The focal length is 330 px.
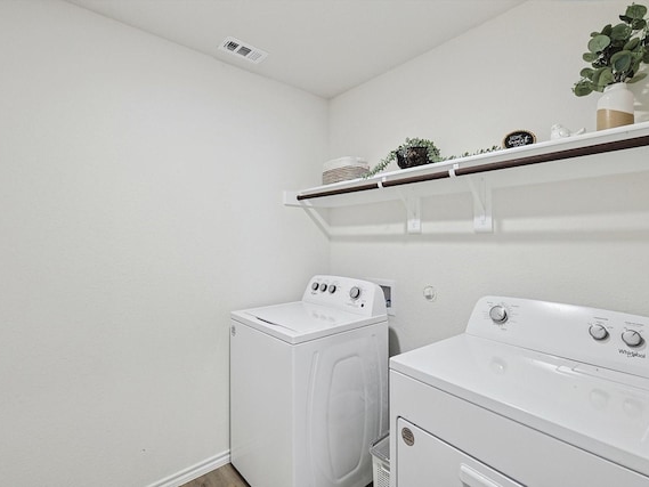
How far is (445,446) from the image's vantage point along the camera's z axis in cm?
95

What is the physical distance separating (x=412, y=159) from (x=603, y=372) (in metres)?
1.14

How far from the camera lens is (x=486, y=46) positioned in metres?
1.57

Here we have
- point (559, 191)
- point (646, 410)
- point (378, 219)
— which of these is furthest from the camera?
point (378, 219)

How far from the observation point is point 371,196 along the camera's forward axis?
2085 mm

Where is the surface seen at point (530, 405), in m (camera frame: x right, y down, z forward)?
(0.52, 0.41, 0.81)

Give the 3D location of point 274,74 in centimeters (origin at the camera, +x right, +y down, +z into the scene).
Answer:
(-32, -108, 213)

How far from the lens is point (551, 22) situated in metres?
1.35

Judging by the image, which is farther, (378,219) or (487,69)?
(378,219)

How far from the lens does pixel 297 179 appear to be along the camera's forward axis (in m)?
2.33

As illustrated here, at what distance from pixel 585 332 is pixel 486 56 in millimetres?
1320

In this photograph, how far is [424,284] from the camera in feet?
5.98

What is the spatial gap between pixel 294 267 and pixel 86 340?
1178mm

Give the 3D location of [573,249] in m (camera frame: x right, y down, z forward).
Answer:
(1.02, 0.02, 1.29)

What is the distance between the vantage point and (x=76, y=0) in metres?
1.53

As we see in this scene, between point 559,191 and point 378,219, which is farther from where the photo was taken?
point 378,219

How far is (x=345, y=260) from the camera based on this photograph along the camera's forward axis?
7.73ft

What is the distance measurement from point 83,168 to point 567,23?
7.21ft

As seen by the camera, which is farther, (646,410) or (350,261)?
(350,261)

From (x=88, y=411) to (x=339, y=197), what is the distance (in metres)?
1.73

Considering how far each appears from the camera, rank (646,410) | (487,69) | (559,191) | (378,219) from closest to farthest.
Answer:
(646,410) < (559,191) < (487,69) < (378,219)

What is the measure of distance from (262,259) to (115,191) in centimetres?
87

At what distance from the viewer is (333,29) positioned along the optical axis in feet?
5.47
